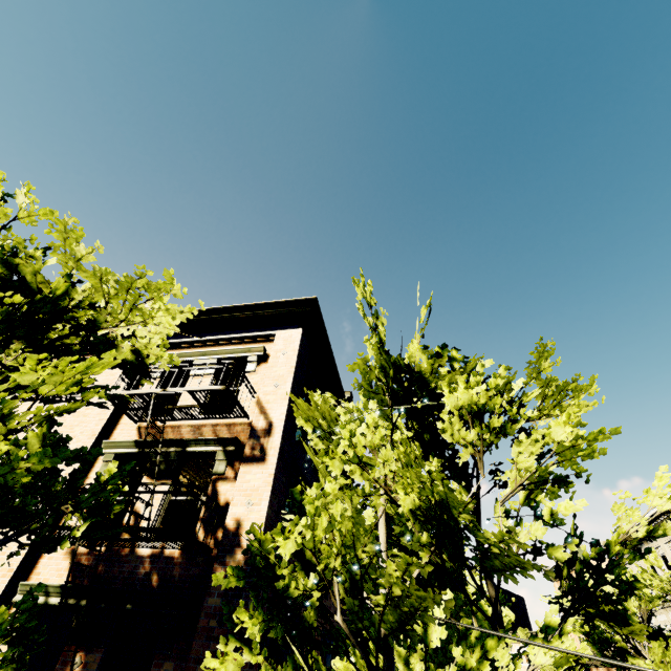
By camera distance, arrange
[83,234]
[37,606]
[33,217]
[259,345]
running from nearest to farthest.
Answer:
[83,234] → [37,606] → [33,217] → [259,345]

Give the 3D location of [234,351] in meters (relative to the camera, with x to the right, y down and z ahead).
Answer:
(-3.11, 0.50, 10.30)

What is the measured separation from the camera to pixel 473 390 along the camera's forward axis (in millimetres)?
4914

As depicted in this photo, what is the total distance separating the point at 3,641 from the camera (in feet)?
14.2

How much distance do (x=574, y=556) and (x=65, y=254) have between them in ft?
29.0

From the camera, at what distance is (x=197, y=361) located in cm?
1038

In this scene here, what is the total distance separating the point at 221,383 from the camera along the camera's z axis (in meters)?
9.91

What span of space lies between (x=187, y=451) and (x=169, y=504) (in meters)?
1.17

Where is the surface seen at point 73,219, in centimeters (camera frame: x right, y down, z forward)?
(-363, -161, 466)

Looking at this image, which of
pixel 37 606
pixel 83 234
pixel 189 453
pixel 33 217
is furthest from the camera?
pixel 189 453

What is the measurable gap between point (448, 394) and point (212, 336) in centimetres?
868

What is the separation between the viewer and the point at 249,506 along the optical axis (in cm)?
684

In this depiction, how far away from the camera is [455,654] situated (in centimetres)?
459

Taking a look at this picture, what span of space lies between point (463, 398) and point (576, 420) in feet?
4.48

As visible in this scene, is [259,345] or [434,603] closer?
[434,603]

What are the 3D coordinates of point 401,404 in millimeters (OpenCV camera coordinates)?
(1201, 1259, 6148)

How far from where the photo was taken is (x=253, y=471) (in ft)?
24.3

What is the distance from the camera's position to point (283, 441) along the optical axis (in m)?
7.99

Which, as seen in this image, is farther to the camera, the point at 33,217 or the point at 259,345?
the point at 259,345

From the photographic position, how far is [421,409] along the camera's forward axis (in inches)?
243

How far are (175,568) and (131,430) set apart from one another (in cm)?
407

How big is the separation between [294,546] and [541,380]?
16.2 ft

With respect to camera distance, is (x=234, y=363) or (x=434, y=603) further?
(x=234, y=363)
